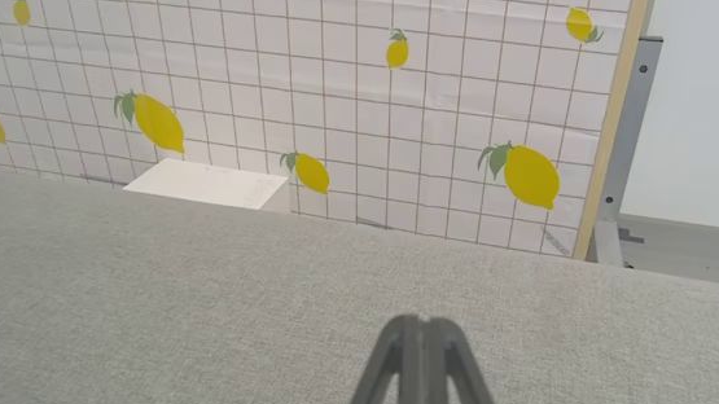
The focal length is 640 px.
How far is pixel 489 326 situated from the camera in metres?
0.355

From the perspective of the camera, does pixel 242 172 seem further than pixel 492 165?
Yes

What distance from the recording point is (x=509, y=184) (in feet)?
3.093

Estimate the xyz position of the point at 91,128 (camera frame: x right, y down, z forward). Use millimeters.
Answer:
(-446, -120, 1120)

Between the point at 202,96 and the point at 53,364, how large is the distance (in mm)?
753

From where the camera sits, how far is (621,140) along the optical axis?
3.374ft

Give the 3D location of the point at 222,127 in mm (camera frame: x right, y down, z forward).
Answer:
(-213, -115, 1045)

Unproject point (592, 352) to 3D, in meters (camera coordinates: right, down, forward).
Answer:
(0.128, 0.082, 0.335)

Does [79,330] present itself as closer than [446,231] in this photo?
Yes

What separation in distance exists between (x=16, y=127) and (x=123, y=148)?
8.27 inches

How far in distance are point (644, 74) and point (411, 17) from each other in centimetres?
38.4

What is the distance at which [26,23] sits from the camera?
1.058 metres

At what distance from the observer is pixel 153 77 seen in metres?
1.037

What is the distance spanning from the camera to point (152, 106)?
1.064 meters

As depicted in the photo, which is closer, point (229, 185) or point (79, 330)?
point (79, 330)

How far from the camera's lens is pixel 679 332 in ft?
1.174

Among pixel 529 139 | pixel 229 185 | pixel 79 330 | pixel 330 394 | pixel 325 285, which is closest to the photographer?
pixel 330 394

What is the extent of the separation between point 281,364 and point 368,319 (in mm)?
60

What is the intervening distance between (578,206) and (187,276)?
0.685 meters

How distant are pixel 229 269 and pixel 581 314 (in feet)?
0.712

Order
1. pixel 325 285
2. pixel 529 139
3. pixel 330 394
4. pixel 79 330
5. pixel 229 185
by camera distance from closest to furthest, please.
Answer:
pixel 330 394, pixel 79 330, pixel 325 285, pixel 529 139, pixel 229 185

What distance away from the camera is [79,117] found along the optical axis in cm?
111.4

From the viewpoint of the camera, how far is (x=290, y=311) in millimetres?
364
